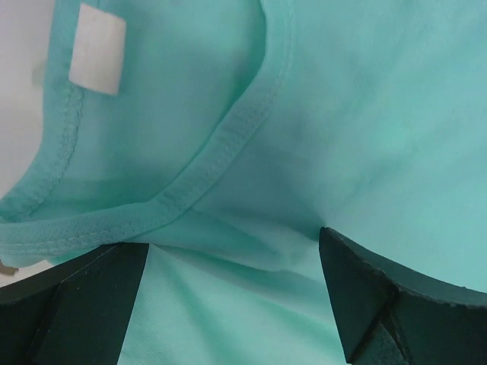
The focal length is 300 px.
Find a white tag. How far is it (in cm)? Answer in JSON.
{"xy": [97, 62], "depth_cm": 11.3}
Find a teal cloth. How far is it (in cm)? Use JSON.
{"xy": [266, 122], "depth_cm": 13.0}
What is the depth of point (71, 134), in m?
0.120
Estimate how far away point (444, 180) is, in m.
0.153
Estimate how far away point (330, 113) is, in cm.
13.2
